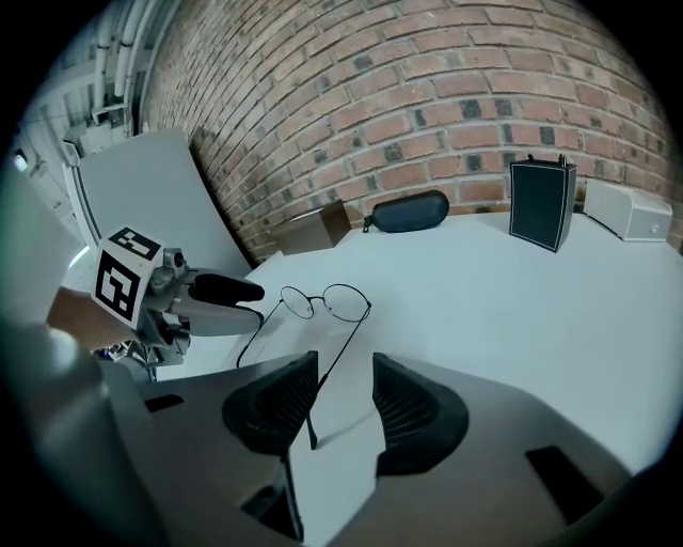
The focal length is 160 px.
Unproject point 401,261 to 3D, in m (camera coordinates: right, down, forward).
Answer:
(0.092, -0.020, 0.254)

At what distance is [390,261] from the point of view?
10.46 inches

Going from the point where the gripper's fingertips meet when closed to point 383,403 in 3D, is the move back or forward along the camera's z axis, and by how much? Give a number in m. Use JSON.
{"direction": "back", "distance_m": 0.026}

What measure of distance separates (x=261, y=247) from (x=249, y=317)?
26.86 inches

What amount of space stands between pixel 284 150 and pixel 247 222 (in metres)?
0.411

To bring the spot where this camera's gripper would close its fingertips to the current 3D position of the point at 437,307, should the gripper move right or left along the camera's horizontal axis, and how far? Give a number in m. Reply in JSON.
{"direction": "right", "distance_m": 0.108}

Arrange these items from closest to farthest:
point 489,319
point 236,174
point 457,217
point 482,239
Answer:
point 489,319 → point 482,239 → point 457,217 → point 236,174

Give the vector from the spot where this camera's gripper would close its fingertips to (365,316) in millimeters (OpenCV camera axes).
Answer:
(31, -1, 84)

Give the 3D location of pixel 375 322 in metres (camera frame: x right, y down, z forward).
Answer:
(0.034, 0.056, 0.179)

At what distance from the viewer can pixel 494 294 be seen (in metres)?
0.140

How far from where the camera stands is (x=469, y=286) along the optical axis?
0.537 feet

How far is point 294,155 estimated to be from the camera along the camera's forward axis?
40.1 centimetres

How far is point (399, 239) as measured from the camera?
31.5 cm

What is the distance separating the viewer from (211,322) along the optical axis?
124 millimetres

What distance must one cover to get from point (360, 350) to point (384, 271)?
0.131m

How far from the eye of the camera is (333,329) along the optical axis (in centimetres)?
19.1

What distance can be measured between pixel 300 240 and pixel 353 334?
32.4 cm

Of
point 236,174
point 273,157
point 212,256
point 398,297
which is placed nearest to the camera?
point 398,297

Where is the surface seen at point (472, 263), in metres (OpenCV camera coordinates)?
(0.175, -0.014, 0.189)

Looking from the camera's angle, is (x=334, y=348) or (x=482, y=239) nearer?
(x=334, y=348)

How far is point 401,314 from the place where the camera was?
173 millimetres

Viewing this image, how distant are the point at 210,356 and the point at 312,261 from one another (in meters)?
0.291

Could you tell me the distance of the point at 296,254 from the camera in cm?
46.3

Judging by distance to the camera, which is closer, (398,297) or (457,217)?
(398,297)

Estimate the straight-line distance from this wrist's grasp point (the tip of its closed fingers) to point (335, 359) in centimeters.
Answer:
6.3

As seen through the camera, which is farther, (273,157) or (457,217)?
(273,157)

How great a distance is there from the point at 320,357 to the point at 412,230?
296 mm
